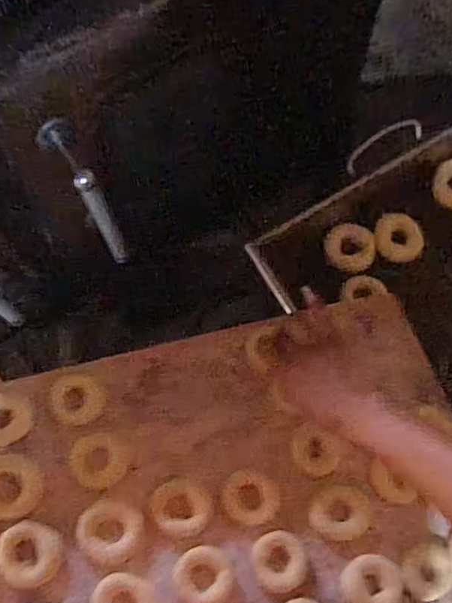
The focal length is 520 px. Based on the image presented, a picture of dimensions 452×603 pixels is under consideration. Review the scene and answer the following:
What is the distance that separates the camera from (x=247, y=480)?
600 millimetres

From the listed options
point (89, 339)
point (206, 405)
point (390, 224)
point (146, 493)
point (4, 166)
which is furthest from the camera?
point (89, 339)

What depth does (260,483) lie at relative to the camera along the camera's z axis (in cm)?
60.0

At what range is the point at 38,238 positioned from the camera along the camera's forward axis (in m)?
0.85

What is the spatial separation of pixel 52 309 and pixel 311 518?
0.56 metres

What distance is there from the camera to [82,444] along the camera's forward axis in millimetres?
593

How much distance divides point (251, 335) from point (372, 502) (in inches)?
10.07

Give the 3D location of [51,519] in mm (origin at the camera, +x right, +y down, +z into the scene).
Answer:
(-196, 243, 546)

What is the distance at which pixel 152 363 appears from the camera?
0.65 metres

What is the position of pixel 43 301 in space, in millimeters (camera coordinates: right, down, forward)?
(-303, 7, 881)

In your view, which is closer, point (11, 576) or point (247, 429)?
point (11, 576)

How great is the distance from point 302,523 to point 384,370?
9.33 inches

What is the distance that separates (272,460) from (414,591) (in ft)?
0.75

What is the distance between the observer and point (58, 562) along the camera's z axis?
20.72 inches

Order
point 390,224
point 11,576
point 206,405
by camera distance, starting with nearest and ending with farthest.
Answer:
point 11,576
point 206,405
point 390,224

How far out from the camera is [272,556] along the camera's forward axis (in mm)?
566

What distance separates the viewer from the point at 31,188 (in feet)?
2.66

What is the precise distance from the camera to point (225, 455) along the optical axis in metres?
0.61

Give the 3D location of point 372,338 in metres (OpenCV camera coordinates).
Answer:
(0.202, 0.056, 0.730)

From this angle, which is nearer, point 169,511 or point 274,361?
point 169,511

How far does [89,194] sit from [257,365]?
292 mm

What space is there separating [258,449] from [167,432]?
11.4 centimetres
